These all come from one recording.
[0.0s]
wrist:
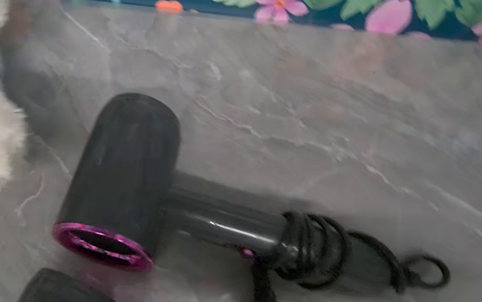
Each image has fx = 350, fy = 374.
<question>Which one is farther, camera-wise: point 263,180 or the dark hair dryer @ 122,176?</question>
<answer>point 263,180</answer>
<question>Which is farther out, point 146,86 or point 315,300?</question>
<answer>point 146,86</answer>
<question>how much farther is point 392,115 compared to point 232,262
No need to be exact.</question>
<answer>0.11 m</answer>
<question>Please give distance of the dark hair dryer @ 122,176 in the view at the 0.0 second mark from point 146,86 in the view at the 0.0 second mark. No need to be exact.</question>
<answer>0.15 m</answer>
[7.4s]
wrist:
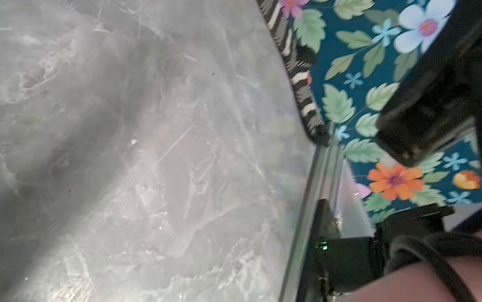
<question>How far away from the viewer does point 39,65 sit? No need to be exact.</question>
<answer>0.18 m</answer>
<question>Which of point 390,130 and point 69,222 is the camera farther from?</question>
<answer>point 69,222</answer>
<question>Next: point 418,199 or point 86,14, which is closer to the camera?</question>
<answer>point 86,14</answer>
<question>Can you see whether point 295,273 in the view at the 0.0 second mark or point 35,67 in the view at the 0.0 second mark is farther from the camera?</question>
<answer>point 35,67 in the view at the 0.0 second mark</answer>
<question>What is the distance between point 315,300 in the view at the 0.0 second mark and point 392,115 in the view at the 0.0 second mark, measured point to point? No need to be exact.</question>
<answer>0.20 m</answer>
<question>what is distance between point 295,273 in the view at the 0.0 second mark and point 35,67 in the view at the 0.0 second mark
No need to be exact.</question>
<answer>0.31 m</answer>
